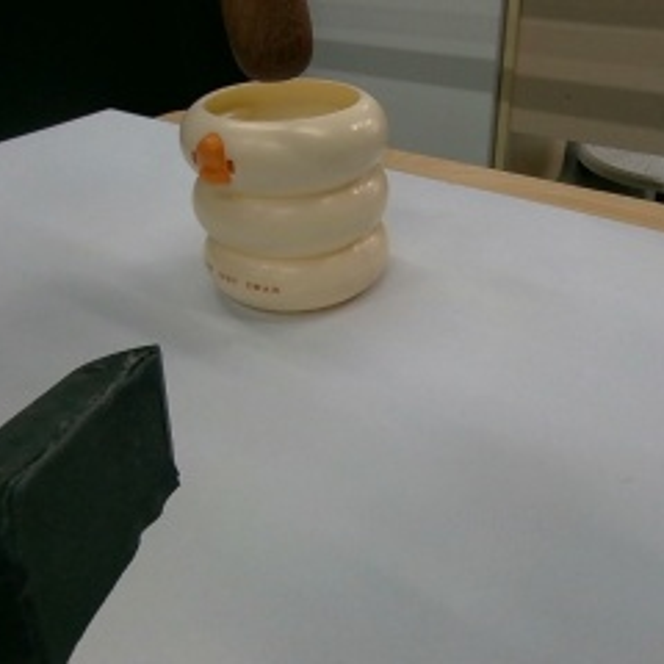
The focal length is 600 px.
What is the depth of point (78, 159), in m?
0.514
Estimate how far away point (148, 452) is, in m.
0.083
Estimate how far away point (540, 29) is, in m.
1.338
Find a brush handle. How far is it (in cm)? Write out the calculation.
Position in the image: (266, 31)
Edge pixels: (231, 40), (311, 40)
Span in pixels = 311 - 231 = 80 px
Actual span ≈ 2.9 cm
Depth = focal length · actual span / span in pixels = 600 · 2.9 / 80 = 21.8 cm
